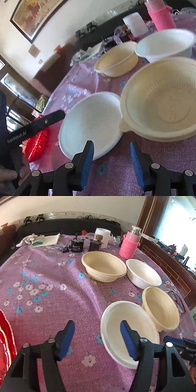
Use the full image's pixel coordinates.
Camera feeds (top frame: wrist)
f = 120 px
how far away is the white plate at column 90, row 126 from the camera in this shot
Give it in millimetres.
219

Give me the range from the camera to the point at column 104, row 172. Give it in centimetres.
15.4

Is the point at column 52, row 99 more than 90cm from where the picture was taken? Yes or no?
no

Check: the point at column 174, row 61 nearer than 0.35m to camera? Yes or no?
yes

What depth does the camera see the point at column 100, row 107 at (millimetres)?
222

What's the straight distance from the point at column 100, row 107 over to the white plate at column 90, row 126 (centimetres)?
4.3

